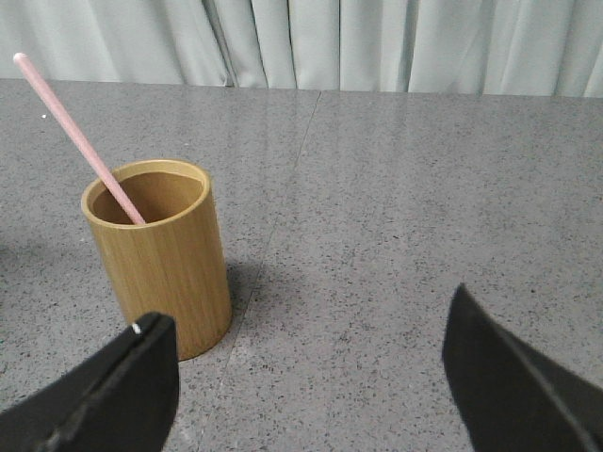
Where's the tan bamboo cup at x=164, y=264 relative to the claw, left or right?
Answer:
left
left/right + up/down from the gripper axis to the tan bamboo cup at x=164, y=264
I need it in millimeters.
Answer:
left: 90 mm, down: 63 mm
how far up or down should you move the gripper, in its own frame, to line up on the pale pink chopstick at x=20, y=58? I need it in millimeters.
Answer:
up: 60 mm
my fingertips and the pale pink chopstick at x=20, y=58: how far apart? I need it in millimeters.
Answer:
267 mm
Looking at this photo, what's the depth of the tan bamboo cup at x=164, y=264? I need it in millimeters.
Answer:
298 mm
